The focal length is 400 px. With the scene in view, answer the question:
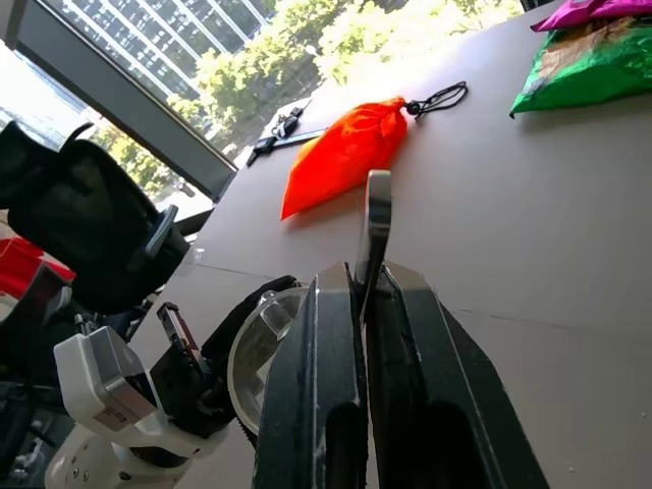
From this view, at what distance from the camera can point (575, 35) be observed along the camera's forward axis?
1.220ft

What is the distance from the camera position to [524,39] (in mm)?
450

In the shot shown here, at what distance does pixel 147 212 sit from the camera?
3.354 ft

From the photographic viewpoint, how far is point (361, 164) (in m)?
0.491

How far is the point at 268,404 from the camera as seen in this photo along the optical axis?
0.061 metres

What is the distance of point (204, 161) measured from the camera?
1.313 m

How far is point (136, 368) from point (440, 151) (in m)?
0.359

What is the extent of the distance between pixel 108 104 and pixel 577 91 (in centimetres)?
120.6

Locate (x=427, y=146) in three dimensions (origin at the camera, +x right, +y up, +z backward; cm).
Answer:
(11.5, 11.7, -46.2)

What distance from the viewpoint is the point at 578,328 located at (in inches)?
10.00

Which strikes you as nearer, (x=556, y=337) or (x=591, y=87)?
(x=556, y=337)

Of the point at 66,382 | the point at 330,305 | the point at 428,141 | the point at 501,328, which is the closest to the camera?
the point at 330,305

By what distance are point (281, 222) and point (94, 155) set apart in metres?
0.664

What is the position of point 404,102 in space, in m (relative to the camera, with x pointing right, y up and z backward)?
(0.097, 0.182, -0.501)

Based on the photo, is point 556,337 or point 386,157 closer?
point 556,337

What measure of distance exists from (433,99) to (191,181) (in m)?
0.999

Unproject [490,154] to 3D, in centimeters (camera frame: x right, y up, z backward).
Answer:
(15.7, 9.1, -38.8)

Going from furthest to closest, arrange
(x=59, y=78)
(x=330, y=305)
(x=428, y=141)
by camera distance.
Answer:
1. (x=59, y=78)
2. (x=428, y=141)
3. (x=330, y=305)

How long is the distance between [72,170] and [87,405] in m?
0.990

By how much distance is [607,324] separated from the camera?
0.245m

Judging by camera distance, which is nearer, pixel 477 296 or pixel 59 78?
pixel 477 296

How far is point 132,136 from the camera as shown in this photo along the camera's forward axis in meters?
1.215

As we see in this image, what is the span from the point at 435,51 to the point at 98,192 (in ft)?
2.858
